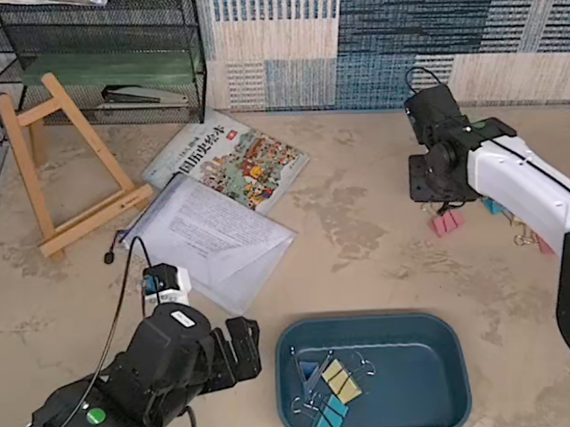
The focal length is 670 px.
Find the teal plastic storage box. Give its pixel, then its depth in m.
(427, 400), 0.893 m
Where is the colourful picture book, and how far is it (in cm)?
(254, 167), 113.9 cm
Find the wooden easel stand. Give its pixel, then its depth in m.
(132, 196), 1.050 m
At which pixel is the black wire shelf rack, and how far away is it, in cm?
(131, 58), 111.2 cm
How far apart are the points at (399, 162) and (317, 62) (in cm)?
23.0
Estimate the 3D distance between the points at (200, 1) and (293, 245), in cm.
42.1
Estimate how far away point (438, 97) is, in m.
0.833
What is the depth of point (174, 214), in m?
1.077
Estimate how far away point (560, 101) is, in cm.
125.5
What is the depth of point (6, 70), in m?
1.078
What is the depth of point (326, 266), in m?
1.026
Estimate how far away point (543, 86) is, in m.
1.230
